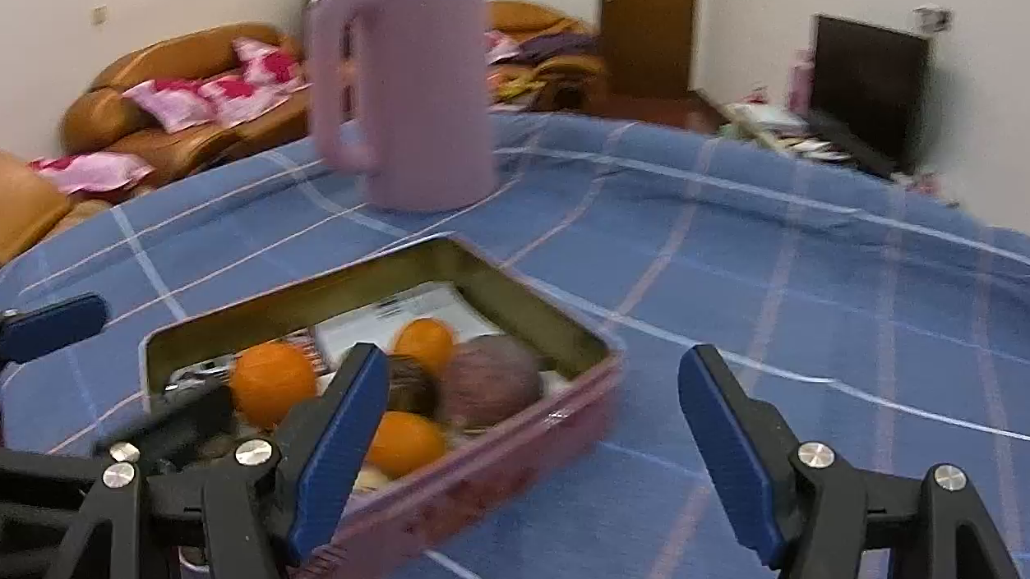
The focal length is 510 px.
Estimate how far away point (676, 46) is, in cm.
414.4
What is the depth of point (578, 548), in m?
0.168
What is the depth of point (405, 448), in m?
0.182
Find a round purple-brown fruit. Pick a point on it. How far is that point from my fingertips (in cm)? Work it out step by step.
Where the fingertips would meet: at (535, 356), depth ≈ 12.9 cm
Round purple-brown fruit: at (491, 377), depth ≈ 20.2 cm
Forward = object depth - fingertip depth = 20.2 - 12.9 = 7.3 cm
Right of the fingertips ≈ -1.8 cm
Down from the fingertips ≈ 3.0 cm
Distance = √(forward² + right² + down²) = √(7.3² + (-1.8)² + 3.0²) = 8.1 cm
